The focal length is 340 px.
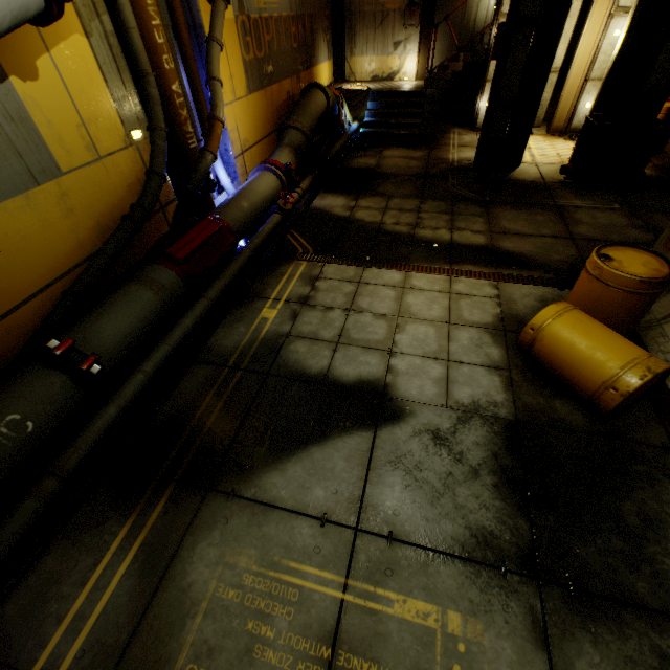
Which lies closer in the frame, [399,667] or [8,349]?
[399,667]

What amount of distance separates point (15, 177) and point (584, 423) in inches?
277

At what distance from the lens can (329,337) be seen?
4.81 m

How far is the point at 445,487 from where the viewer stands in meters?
3.25

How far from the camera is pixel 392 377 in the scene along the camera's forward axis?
13.9ft

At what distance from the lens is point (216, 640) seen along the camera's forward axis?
2.52 metres

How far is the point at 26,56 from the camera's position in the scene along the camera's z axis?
12.6 ft

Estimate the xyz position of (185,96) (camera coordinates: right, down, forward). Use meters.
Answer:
(-2.82, -4.50, 6.34)

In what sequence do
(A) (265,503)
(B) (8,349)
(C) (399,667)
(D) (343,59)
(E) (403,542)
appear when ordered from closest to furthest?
(C) (399,667) < (E) (403,542) < (A) (265,503) < (B) (8,349) < (D) (343,59)

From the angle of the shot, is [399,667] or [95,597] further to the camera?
[95,597]

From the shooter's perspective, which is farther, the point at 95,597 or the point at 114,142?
the point at 114,142

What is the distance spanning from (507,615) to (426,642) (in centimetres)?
66

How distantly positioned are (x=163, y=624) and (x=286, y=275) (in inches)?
187

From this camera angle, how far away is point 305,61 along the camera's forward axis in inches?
442

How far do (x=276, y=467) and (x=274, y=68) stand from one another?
10.6m

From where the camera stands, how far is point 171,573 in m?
2.84

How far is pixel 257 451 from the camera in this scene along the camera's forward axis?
3596 mm

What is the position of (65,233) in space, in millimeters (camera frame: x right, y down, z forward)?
(-3653, -1369, 4539)

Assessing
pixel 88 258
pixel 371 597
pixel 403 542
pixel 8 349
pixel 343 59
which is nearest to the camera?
pixel 371 597

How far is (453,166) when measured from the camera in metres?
9.67

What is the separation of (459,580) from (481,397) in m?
1.92

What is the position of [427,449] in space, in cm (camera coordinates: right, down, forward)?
(98, 121, 354)

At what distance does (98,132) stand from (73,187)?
93 centimetres
